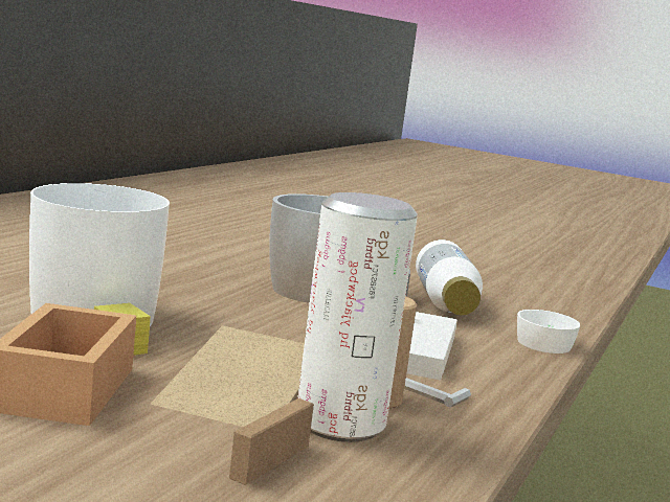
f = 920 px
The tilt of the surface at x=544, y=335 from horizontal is 83°.
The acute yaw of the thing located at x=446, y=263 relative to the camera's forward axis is 5°.
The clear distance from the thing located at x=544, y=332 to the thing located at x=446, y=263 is 3.3 cm.
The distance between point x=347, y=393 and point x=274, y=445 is 5.6 cm.
